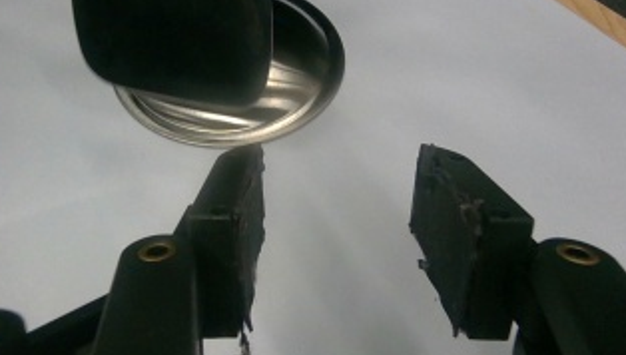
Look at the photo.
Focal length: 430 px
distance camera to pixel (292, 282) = 21 cm
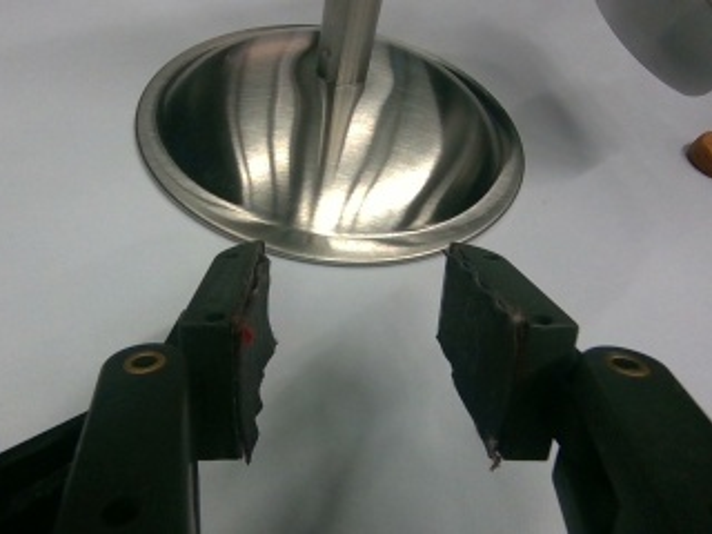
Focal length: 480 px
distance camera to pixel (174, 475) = 5 cm
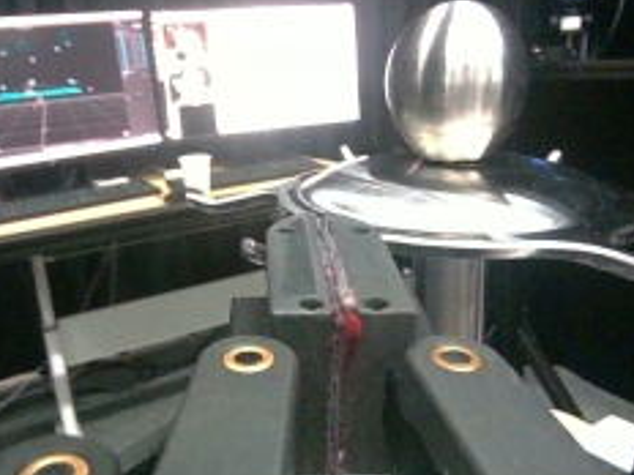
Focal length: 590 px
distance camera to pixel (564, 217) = 13 cm
